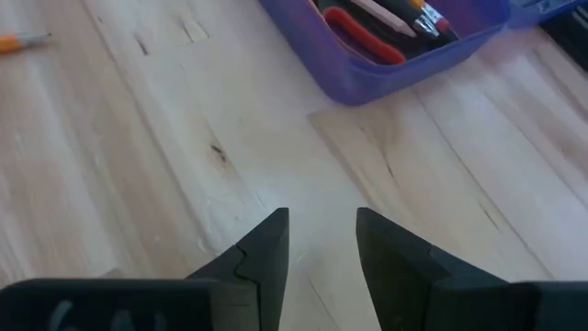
[request] If I'm the end effector, what's the offset to the orange pencil seen at (21, 41) from my fingertips in centimetres?
[reply] 14.8 to the left, then 6.2 up, then 6.5 forward
